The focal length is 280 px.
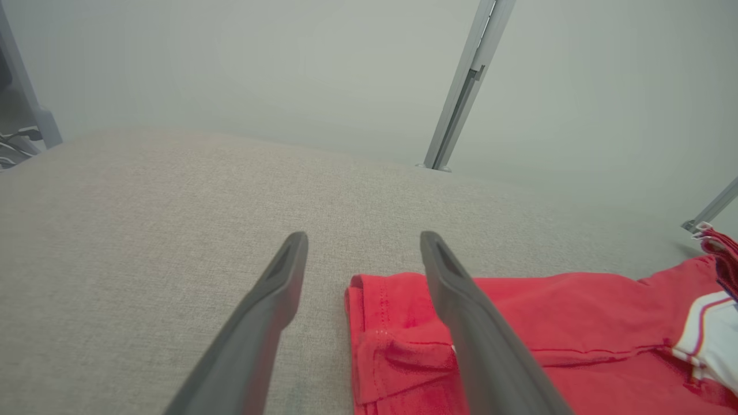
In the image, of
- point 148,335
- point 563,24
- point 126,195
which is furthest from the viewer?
point 563,24

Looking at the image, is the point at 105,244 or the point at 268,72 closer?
the point at 105,244

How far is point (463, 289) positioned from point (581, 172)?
0.923 meters

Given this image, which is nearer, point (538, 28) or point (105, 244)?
point (105, 244)

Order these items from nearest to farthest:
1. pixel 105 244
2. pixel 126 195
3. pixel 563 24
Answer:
pixel 105 244 → pixel 126 195 → pixel 563 24

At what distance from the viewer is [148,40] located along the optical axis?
0.546 meters

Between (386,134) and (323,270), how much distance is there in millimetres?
538

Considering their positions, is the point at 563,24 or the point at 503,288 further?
the point at 563,24

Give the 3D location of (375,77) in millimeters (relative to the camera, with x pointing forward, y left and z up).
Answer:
(626, -18, 268)

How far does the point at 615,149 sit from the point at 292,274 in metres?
0.969

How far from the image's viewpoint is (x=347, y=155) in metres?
0.419

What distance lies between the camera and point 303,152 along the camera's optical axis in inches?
16.06

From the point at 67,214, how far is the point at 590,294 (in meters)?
0.433

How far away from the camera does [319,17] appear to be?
550 mm

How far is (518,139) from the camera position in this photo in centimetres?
73.4

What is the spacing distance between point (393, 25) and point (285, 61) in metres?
0.233

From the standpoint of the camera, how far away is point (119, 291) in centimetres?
17.8

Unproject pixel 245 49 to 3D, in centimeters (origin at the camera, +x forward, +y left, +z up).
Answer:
(57.5, 24.7, 30.5)

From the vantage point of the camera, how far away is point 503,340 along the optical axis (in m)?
0.061

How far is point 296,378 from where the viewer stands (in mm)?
159

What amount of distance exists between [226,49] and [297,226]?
50.6 centimetres

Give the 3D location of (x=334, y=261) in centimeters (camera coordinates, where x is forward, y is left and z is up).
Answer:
(23.2, 2.7, -5.1)

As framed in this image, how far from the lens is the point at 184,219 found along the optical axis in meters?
0.243
